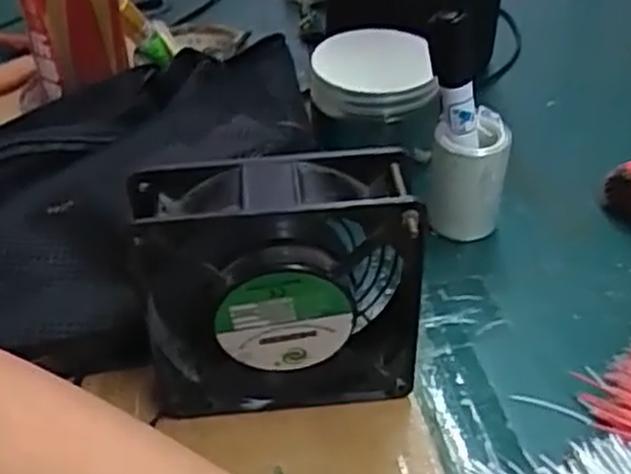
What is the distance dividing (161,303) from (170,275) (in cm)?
2.6

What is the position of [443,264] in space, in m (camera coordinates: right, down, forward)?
(0.075, 0.017, 0.460)

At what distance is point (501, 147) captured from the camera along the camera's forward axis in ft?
1.412

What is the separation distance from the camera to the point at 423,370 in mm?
396

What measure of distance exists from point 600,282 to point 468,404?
0.391 ft

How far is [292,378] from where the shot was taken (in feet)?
1.223

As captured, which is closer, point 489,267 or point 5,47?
point 489,267

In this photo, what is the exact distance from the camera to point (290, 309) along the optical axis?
1.085 feet

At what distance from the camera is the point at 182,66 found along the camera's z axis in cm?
50.5

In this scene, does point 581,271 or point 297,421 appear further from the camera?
point 581,271

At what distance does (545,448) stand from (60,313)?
244 millimetres

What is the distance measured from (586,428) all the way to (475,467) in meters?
0.057

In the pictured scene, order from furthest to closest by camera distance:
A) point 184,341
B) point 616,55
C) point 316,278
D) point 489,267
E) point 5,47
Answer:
point 616,55, point 5,47, point 489,267, point 184,341, point 316,278

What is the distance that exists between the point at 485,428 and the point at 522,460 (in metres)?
0.024

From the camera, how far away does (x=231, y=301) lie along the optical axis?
1.064 ft

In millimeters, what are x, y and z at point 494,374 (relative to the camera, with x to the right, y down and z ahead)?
(91, 70, 390)

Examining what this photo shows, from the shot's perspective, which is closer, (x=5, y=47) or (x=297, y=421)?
(x=297, y=421)

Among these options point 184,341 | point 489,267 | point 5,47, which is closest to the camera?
point 184,341

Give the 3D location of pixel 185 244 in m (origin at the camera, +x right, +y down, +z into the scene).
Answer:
(-0.051, 0.003, 0.310)

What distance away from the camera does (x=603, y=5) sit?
1.007 metres

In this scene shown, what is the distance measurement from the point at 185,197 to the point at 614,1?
2.751 ft

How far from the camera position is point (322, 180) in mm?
328

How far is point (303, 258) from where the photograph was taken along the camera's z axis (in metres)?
0.323
